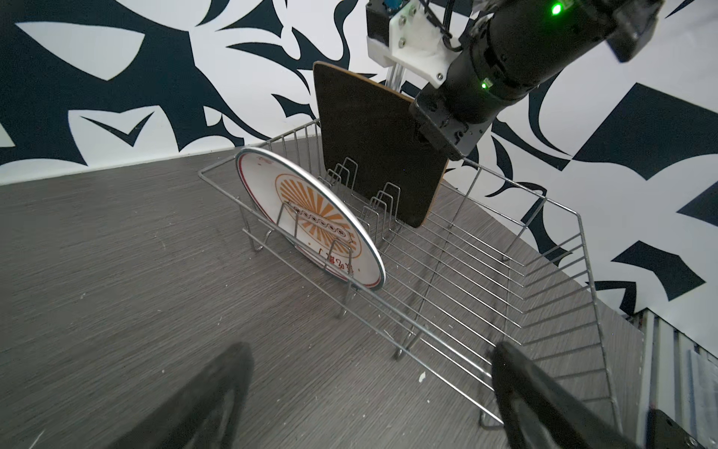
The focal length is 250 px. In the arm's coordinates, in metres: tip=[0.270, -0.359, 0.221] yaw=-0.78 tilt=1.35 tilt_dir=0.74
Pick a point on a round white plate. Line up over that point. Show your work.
Round white plate: at (307, 222)
Where the gripper would land: below the image
Error right in the image ~ -0.045 m
Error up in the image ~ 0.200 m
Image right, in the arm's axes = (cos(yaw), sin(yaw)) = (cos(-0.78), sin(-0.78)) = (0.711, -0.703)
Image up, in the arm's axes = (-sin(yaw), cos(yaw)) = (0.703, 0.711)
Move = error right * image right + error up * image up = -0.045 * (0.711, -0.703) + 0.200 * (0.703, 0.711) = (0.109, 0.174) m
Target = tip + move = (0.270, -0.359) + (0.109, 0.174) = (0.379, -0.185) m
Length of the move = sqrt(0.109**2 + 0.174**2) = 0.205 m
Lined up before the move (within 0.02 m)? 0.205 >= 0.02, so no
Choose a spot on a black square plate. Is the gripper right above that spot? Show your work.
Black square plate: at (373, 155)
Where the gripper would land: below the image
Error right in the image ~ 0.028 m
Error up in the image ~ 0.293 m
Image right, in the arm's axes = (cos(yaw), sin(yaw)) = (cos(-0.78), sin(-0.78)) = (0.711, -0.703)
Image up, in the arm's axes = (-sin(yaw), cos(yaw)) = (0.703, 0.711)
Move = error right * image right + error up * image up = 0.028 * (0.711, -0.703) + 0.293 * (0.703, 0.711) = (0.226, 0.189) m
Target = tip + move = (0.270, -0.359) + (0.226, 0.189) = (0.496, -0.170) m
Length of the move = sqrt(0.226**2 + 0.189**2) = 0.295 m
Lined up (within 0.02 m)? 0.295 >= 0.02, so no
